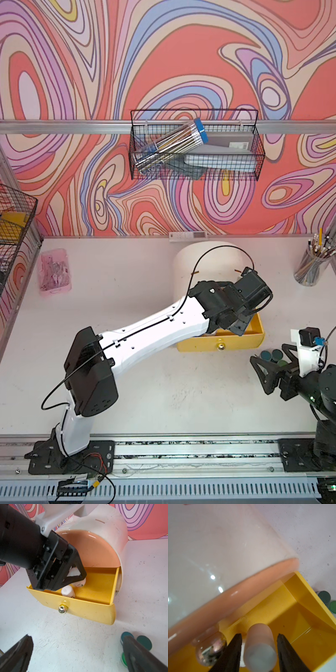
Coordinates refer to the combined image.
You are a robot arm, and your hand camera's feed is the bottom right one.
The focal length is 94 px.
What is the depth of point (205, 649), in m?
0.069
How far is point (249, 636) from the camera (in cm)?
9.0
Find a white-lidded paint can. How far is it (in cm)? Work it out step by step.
Pixel: (259, 655)
Edge pixels: (244, 647), (275, 647)
Size in the image = 275 − 244 = 31 px
Physical size ≈ 2.7 cm
Depth = focal length × physical size / size in the image = 94 × 2.7 / 31 = 8.2 cm
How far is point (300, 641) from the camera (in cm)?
15.8
